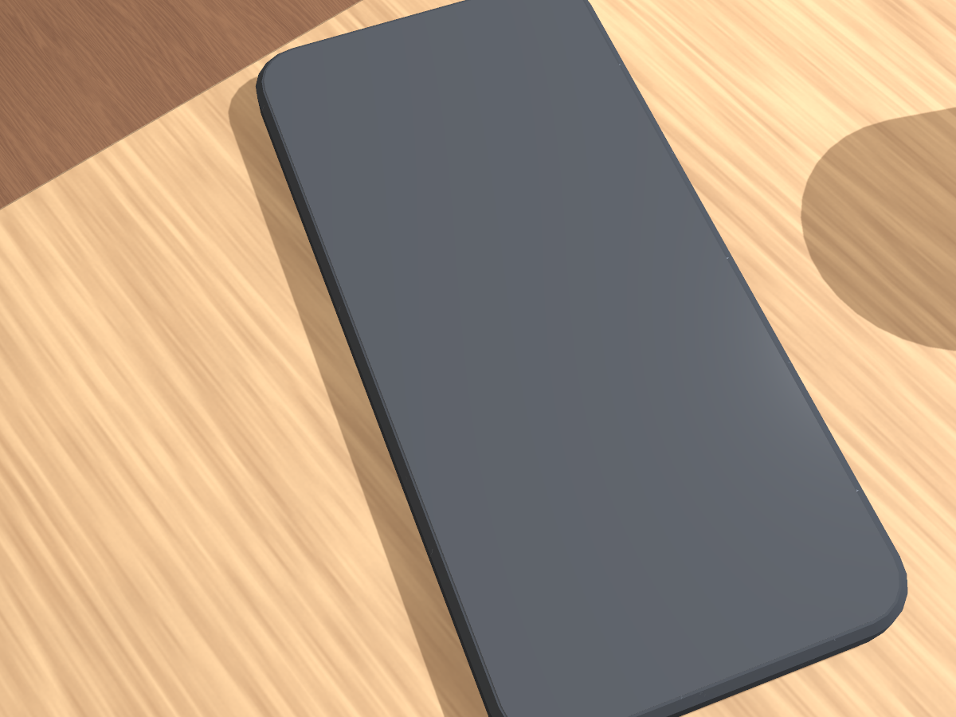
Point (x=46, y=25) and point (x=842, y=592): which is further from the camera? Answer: Point (x=46, y=25) is farther.
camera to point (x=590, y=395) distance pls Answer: The depth is 9.2 in.
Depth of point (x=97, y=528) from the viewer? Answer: That's 9.0 in.
